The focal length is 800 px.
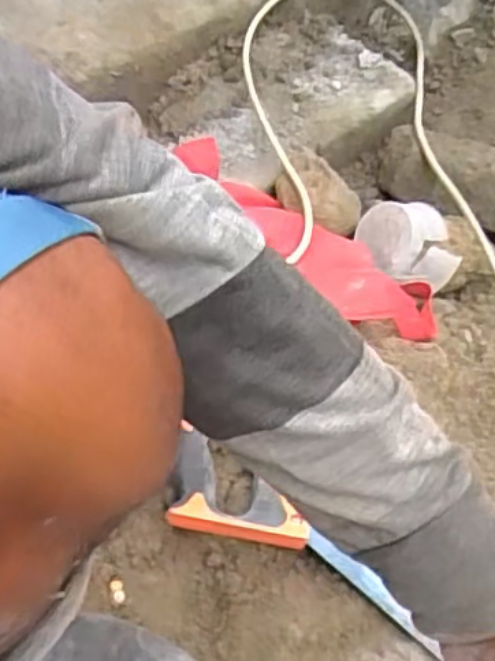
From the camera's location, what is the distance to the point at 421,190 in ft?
3.238

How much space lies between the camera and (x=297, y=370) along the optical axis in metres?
0.323

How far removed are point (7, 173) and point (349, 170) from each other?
910 mm

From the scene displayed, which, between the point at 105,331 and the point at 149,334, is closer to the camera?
the point at 105,331

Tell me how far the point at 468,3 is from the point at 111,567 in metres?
0.983

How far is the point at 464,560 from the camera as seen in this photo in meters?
0.339

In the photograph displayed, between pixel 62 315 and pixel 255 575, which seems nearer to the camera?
pixel 62 315

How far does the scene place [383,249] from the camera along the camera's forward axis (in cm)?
93.7

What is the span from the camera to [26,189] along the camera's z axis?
0.247m

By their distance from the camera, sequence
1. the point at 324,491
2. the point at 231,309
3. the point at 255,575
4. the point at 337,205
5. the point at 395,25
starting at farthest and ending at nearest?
the point at 395,25 → the point at 337,205 → the point at 255,575 → the point at 324,491 → the point at 231,309

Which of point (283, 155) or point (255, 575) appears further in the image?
point (283, 155)

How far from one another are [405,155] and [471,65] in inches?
10.77

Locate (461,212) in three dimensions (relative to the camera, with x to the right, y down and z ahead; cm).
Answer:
(26.1, -14.3, 97.3)

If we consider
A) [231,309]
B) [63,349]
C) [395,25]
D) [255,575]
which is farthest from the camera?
[395,25]

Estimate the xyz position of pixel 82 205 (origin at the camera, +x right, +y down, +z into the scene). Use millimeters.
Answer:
(-55, -41, 265)

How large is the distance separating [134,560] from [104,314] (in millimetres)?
496

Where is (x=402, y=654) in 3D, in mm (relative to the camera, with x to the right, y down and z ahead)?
(124, 258, 639)

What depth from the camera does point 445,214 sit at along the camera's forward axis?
0.979 meters

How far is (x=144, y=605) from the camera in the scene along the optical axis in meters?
0.666

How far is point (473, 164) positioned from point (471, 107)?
205mm

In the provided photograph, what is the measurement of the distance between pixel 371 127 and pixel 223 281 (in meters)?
0.849

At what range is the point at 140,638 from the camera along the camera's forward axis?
1.996ft

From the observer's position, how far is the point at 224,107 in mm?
1061
